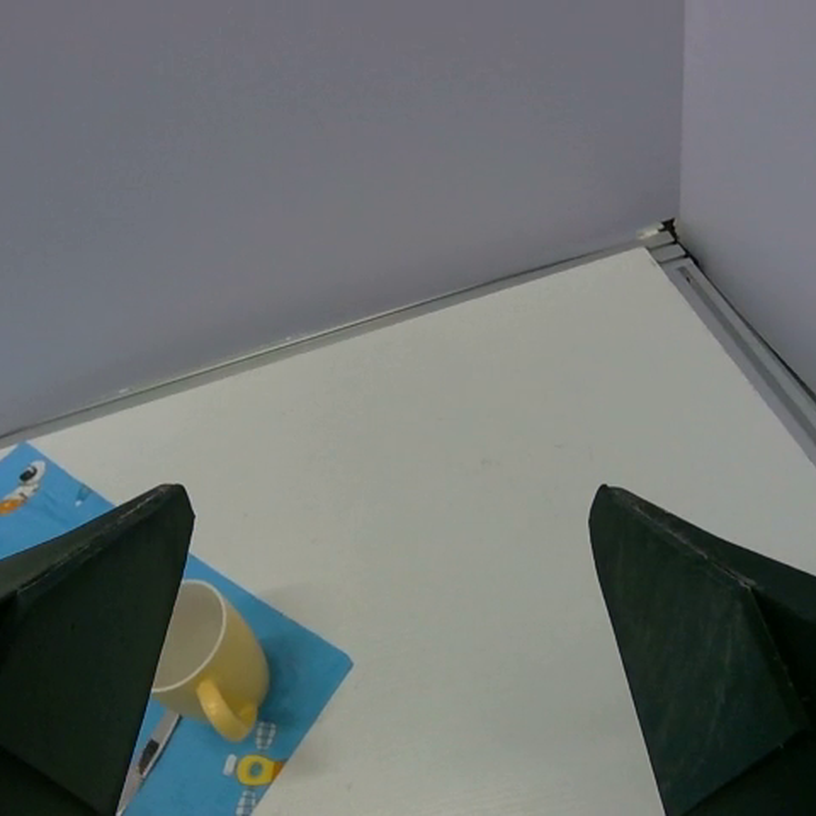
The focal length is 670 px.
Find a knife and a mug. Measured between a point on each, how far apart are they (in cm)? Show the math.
Knife: at (158, 740), depth ≈ 51.0 cm
Mug: at (211, 679), depth ≈ 43.6 cm
Offset across the image ≈ 9.9 cm
Depth offset = 51.0 - 43.6 = 7.4 cm
Total distance = √(offset across the image² + depth offset²) = √(9.9² + 7.4²) = 12.4 cm
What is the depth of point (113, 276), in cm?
71.2
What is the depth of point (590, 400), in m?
0.62
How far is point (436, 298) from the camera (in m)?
0.79
